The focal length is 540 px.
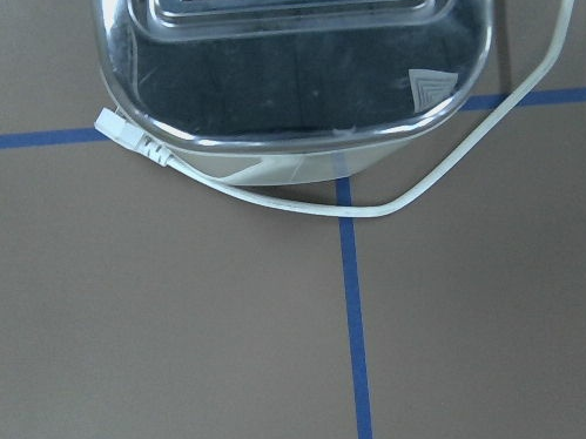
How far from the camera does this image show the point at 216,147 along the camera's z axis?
20.6 cm

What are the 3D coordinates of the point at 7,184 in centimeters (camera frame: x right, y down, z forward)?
(-20.5, -2.5, 38.1)

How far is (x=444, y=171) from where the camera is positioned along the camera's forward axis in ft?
1.28

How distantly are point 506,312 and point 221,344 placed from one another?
0.663 feet

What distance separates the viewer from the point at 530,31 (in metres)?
0.40

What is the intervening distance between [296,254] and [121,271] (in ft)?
0.41

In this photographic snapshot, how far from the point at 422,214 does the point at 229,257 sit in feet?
0.46

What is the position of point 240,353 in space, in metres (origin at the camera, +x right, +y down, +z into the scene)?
(-0.037, 0.095, 0.385)

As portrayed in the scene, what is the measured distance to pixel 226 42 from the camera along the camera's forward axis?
0.671 feet

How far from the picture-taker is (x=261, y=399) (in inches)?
15.13

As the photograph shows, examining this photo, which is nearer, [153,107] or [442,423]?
[153,107]

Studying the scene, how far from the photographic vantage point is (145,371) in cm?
38.2

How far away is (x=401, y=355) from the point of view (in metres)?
0.39

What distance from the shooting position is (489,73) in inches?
15.57

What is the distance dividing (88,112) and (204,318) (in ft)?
0.56

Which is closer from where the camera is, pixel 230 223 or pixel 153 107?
pixel 153 107
